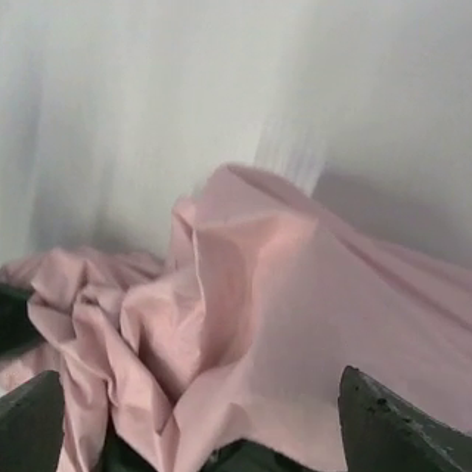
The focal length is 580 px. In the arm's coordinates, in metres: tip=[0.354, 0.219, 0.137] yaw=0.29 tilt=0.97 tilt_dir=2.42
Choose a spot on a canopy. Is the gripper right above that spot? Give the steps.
Canopy: pixel (306, 316)
Going straight down, the gripper lands at: (309, 352)
Gap right in the picture ~ -0.003 m
Gap up in the picture ~ 0.012 m
Picture right, in the arm's axes = (cos(yaw), sin(yaw)) = (cos(0.29), sin(0.29)) = (0.958, 0.286)
Picture up, in the arm's axes = (-sin(yaw), cos(yaw)) = (-0.286, 0.958)
Move = gap right * picture right + gap up * picture up = -0.003 * (0.958, 0.286) + 0.012 * (-0.286, 0.958) = (-0.006, 0.011) m
Target = tip + move = (0.354, 0.219) + (-0.006, 0.011) = (0.348, 0.230) m
Length of the move = sqrt((-0.006)**2 + 0.011**2) = 0.013 m
Lined up (within 0.02 m)? 0.013 < 0.02, so yes
